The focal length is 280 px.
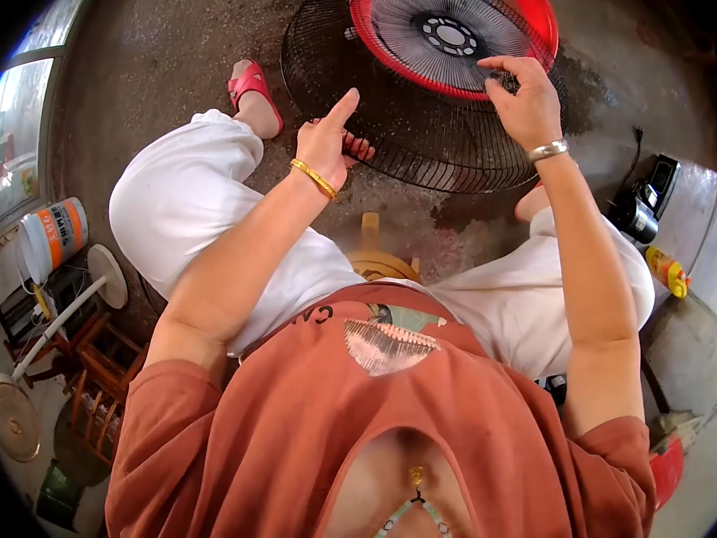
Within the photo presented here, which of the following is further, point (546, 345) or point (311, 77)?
point (311, 77)

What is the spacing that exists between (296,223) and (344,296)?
12.3cm

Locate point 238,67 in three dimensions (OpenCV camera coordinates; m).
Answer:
(-0.288, -0.466, 0.469)

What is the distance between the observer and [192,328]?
0.24 meters

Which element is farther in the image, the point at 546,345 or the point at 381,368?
the point at 546,345

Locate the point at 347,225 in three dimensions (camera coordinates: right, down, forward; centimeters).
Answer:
(-2.8, -11.5, 71.7)

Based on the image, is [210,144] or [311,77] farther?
[311,77]

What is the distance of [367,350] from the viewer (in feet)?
0.71

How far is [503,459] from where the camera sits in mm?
135

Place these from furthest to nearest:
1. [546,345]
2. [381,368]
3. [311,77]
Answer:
1. [311,77]
2. [546,345]
3. [381,368]

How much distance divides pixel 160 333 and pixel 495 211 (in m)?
0.74

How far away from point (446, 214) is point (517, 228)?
8.40 inches

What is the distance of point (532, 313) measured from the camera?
0.31 meters

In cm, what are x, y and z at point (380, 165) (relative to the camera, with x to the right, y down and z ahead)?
(5.1, -25.4, 64.4)

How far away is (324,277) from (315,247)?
4.7 cm

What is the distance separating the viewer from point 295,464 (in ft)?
0.44

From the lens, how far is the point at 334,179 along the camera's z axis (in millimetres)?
285

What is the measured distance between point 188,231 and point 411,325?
262mm

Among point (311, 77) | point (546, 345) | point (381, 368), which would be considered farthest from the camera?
point (311, 77)

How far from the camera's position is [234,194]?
1.042 feet

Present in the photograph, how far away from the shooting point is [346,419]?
16.9 cm

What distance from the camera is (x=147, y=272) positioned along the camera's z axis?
0.26 metres

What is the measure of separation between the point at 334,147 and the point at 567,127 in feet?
2.37
